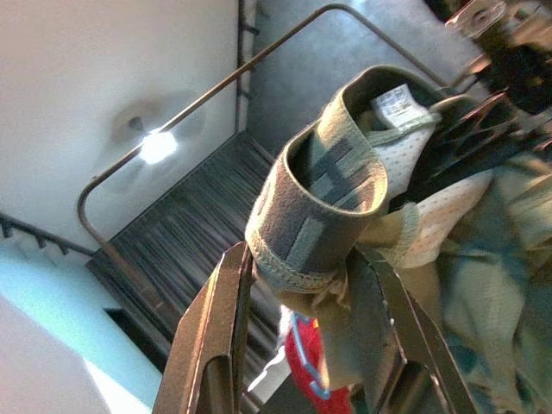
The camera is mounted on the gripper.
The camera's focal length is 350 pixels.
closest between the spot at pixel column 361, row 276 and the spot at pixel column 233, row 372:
The spot at pixel column 233, row 372.
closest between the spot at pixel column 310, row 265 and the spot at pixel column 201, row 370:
The spot at pixel column 201, row 370.
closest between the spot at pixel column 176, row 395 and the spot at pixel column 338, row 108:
The spot at pixel column 176, row 395.
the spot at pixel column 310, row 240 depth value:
84 mm.
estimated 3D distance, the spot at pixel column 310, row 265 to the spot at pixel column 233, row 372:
34 mm.
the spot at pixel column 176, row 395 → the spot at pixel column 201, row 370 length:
6 mm.
